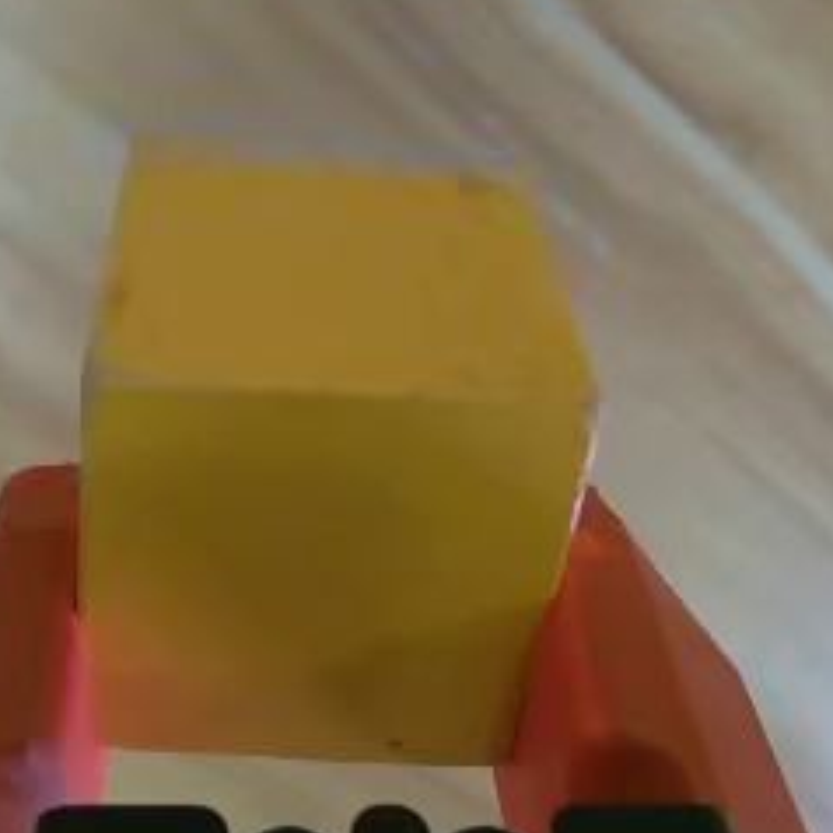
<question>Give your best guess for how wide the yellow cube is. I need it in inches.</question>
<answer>Looks like 1.6 inches.</answer>
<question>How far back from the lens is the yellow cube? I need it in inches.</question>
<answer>I'd say 4.4 inches.</answer>
